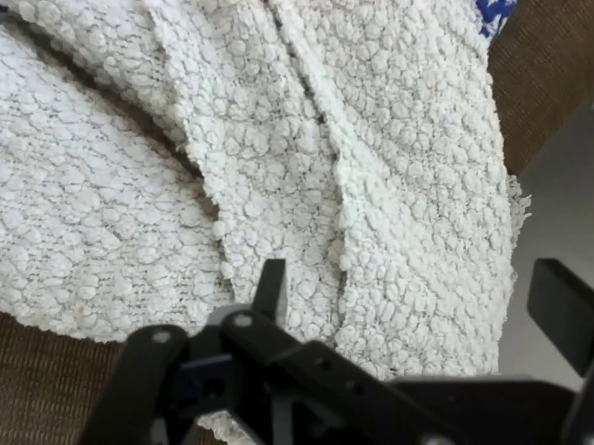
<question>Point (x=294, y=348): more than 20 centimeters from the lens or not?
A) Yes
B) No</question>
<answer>B) No</answer>
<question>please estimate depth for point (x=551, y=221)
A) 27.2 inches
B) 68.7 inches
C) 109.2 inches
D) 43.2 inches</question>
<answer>A) 27.2 inches</answer>
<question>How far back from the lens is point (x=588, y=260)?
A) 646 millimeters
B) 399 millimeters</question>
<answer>A) 646 millimeters</answer>
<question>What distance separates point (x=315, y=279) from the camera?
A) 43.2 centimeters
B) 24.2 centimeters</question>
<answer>B) 24.2 centimeters</answer>
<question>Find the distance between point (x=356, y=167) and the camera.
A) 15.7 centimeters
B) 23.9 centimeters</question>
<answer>B) 23.9 centimeters</answer>
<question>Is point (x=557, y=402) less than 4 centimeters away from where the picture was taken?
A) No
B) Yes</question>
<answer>A) No</answer>
